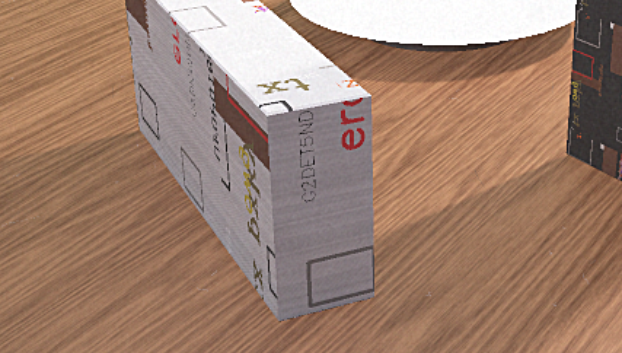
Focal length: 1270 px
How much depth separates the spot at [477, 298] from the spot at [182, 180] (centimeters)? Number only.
8.6

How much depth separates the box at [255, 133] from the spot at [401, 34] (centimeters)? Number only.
27.7

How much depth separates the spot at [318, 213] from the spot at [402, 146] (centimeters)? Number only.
14.5

